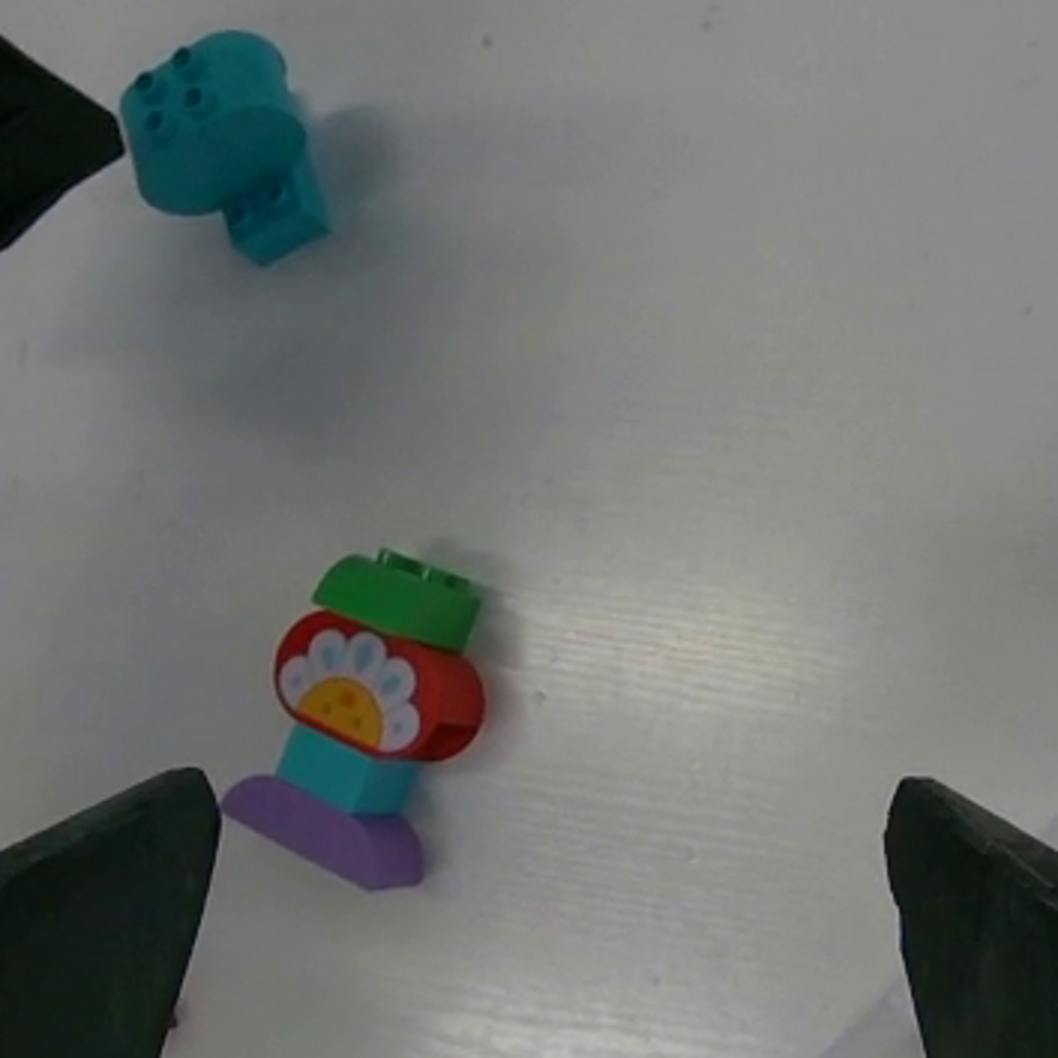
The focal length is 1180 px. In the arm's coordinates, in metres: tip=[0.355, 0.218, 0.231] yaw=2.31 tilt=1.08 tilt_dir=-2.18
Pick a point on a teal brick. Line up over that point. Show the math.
Teal brick: at (223, 139)
Going straight down, the gripper lands at: (844, 829)
Offset right in the image ≈ -0.185 m
Offset up in the image ≈ 0.224 m
Image right, in the arm's axes = (cos(yaw), sin(yaw)) = (cos(2.31), sin(2.31)) = (-0.674, 0.739)
Image up, in the arm's axes = (-sin(yaw), cos(yaw)) = (-0.739, -0.674)
Move = offset right × image right + offset up × image up = -0.185 × (-0.674, 0.739) + 0.224 × (-0.739, -0.674) = (-0.041, -0.288) m
Target = tip + move = (0.355, 0.218) + (-0.041, -0.288) = (0.314, -0.070) m
Length of the move = √((-0.041)² + (-0.288)²) = 0.291 m
Already lined up (within 0.02 m)? 0.291 ≥ 0.02, so no
